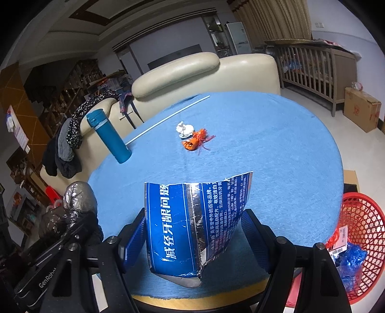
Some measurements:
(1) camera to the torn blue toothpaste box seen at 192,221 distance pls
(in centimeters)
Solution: About 9.3 centimeters from the camera.
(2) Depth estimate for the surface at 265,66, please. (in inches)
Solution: The camera is 24.5 inches from the surface at 265,66.
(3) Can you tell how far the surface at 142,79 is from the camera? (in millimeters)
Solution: It's roughly 683 millimeters from the lens.
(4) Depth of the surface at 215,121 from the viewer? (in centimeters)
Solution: I'd estimate 48.0 centimeters.
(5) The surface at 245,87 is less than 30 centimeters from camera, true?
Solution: No
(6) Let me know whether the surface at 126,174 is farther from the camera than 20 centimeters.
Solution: Yes
